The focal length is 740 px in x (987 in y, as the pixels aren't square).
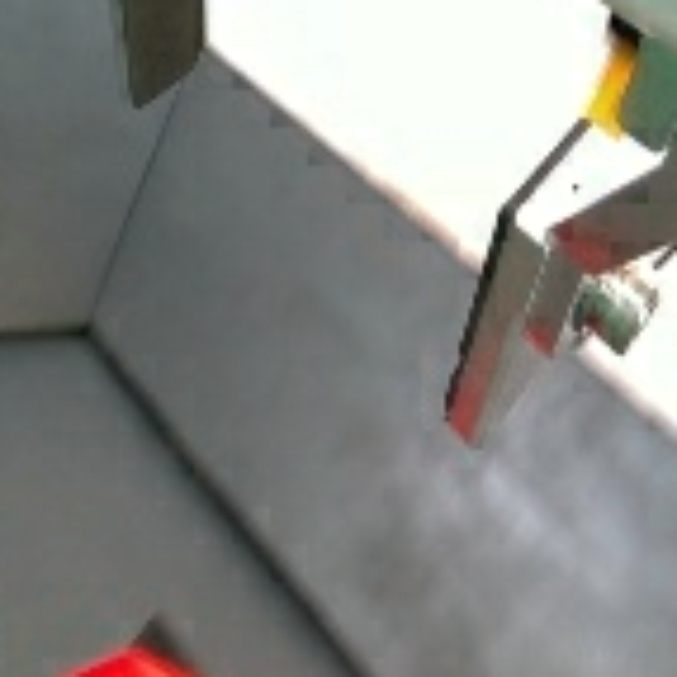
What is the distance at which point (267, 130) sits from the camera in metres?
0.563

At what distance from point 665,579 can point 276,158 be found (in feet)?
1.067

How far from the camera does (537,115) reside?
0.577 metres

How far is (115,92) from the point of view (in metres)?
0.533

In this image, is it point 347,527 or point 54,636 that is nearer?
point 54,636

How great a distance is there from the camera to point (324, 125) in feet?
2.154

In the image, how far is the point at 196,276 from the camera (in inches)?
20.00

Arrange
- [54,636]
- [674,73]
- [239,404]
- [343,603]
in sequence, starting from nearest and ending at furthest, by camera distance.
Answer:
[674,73] → [54,636] → [343,603] → [239,404]

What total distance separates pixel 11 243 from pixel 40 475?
0.431 feet

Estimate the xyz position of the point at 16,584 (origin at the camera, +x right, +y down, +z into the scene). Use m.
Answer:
(-0.146, 0.084, 0.321)

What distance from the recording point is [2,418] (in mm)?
396

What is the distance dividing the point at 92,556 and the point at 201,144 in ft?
0.922

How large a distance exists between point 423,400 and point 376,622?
0.109 m

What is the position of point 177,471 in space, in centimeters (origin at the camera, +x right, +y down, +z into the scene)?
(-10.0, 6.1, 44.9)

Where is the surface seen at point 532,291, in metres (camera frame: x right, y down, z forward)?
(0.028, -0.005, 0.111)

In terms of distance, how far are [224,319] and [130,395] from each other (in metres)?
0.073

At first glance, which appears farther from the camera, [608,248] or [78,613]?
[78,613]

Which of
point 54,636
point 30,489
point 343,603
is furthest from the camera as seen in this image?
point 343,603

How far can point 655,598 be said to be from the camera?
403mm

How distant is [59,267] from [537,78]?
36.3 centimetres

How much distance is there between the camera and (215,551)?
414 mm

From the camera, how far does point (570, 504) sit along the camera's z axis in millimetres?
428

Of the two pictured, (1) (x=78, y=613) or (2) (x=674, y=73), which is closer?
(2) (x=674, y=73)
